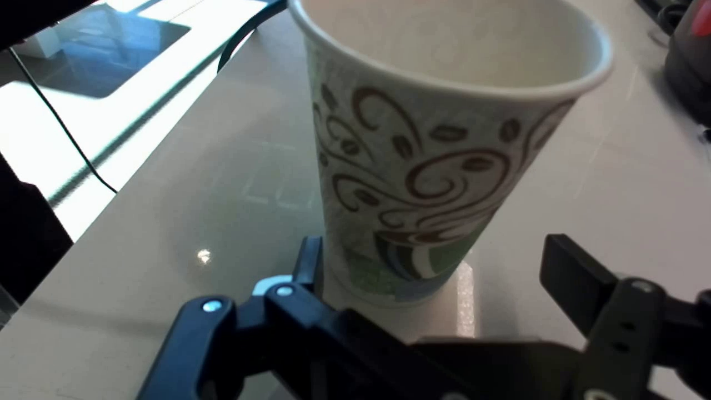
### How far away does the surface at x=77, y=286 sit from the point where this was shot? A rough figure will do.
17cm

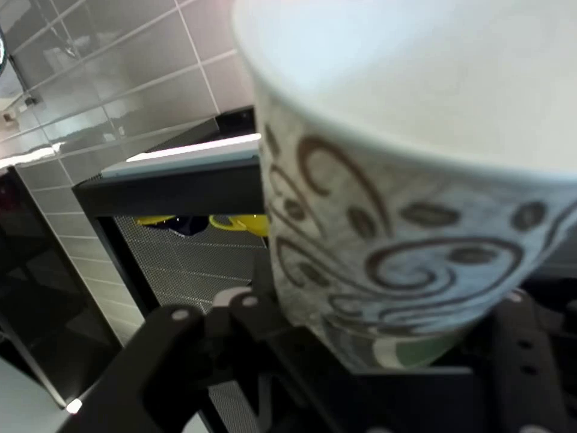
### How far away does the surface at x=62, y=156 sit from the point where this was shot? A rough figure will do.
140cm

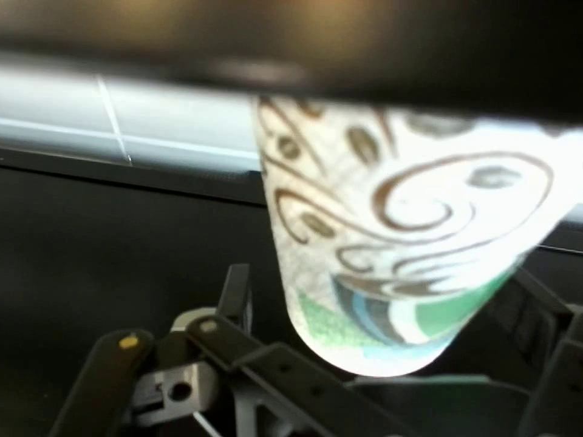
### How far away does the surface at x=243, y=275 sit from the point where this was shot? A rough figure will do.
14cm

